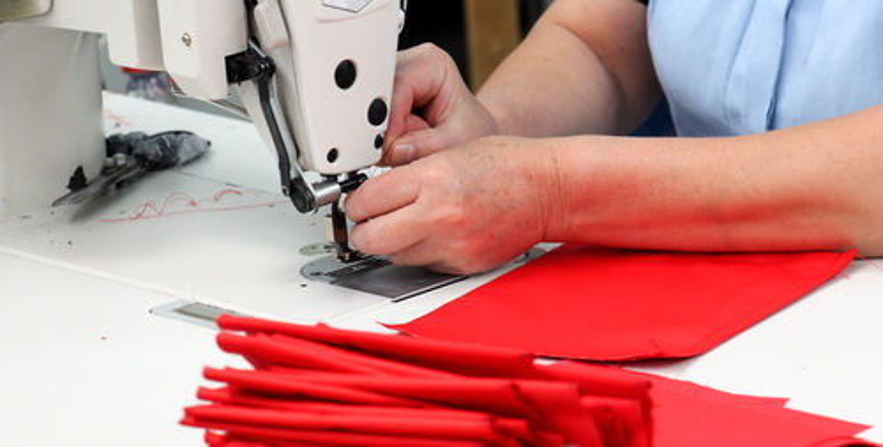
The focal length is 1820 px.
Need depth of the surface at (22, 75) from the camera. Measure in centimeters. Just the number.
104.4
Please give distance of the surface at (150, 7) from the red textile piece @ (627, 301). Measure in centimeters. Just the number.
28.4
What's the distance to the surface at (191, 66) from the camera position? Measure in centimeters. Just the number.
90.2
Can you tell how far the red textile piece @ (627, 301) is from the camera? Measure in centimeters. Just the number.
90.2
